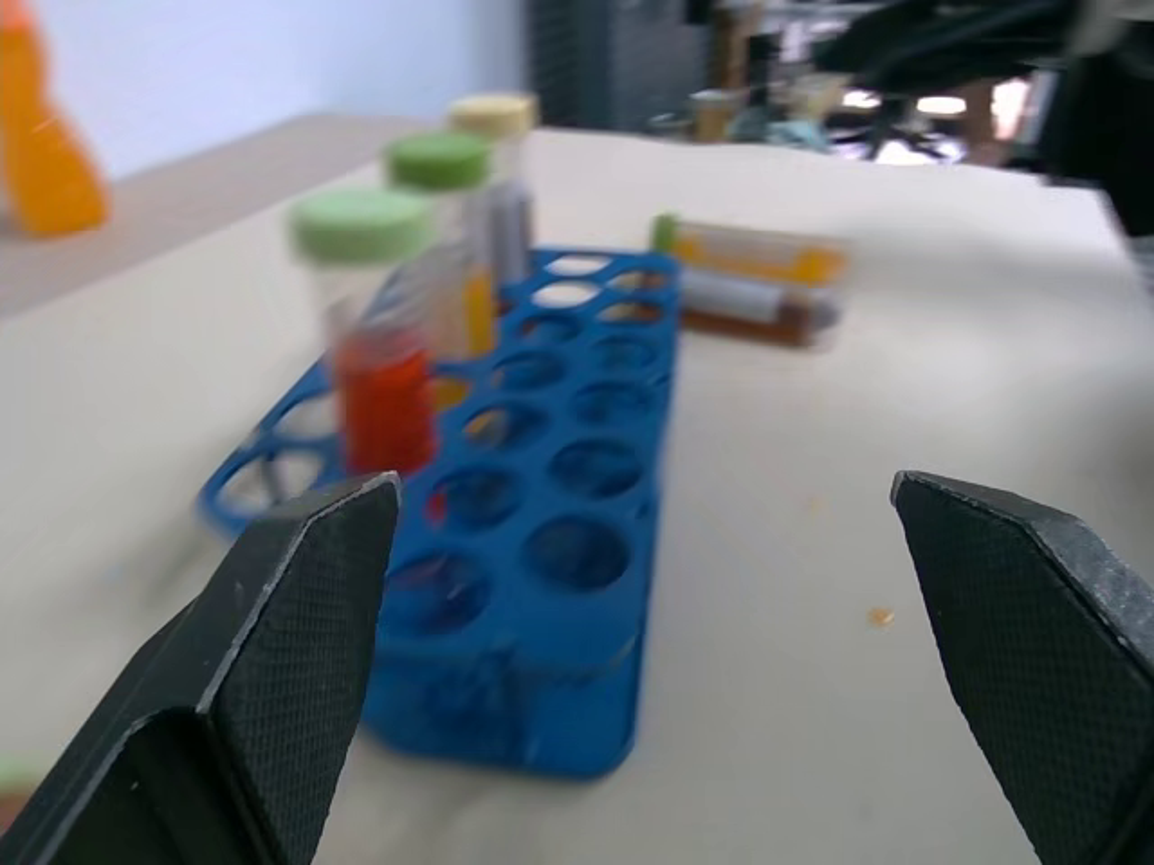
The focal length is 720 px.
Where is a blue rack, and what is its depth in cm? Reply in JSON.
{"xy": [511, 631], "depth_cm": 16.1}
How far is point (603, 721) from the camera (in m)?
0.188
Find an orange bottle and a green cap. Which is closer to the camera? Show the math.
Orange bottle: pixel (58, 197), depth ≈ 51.6 cm
Green cap: pixel (343, 226), depth ≈ 16.8 cm
Compare the depths: 16.8 < 51.6
Answer: green cap
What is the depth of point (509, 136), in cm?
28.7
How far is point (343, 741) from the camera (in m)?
0.078
